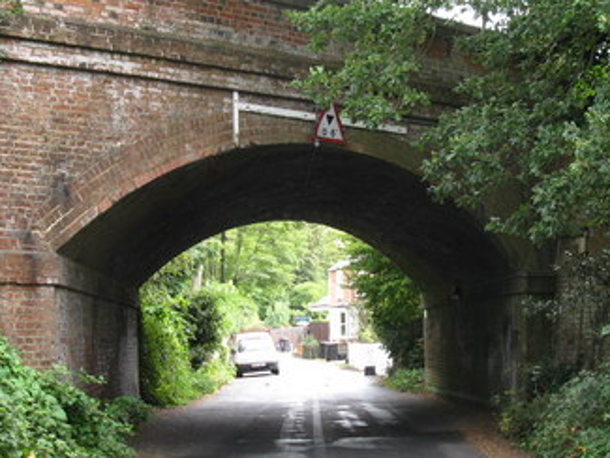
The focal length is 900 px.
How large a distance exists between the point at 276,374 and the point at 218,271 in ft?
44.1

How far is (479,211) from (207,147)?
4612 mm

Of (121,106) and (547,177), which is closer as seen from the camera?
(547,177)

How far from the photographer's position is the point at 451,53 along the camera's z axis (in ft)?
44.2

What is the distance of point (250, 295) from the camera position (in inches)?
2056

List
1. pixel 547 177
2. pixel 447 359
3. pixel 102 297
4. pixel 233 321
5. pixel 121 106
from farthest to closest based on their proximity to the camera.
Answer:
pixel 233 321
pixel 447 359
pixel 102 297
pixel 121 106
pixel 547 177

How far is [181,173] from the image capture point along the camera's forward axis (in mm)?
11574

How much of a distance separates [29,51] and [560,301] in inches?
312

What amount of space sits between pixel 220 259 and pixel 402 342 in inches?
798

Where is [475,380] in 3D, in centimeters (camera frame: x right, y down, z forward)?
(341, 302, 1795)

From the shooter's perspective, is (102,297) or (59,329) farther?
(102,297)

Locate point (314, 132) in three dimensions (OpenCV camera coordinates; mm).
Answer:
(129, -1310, 12190)

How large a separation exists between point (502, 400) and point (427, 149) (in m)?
4.98

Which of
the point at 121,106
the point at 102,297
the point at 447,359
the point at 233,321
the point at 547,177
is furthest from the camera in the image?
the point at 233,321

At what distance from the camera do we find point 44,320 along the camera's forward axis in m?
10.3

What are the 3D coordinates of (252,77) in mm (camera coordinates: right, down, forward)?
(-684, -1973, 11754)

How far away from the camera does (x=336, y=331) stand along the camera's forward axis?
7975cm

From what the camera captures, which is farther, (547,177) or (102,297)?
(102,297)

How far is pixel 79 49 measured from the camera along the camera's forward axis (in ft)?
35.1

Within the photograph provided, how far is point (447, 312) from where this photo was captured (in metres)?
20.3

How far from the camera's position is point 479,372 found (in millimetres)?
17590

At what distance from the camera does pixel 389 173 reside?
13.8m

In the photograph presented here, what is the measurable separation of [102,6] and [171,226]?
5126mm
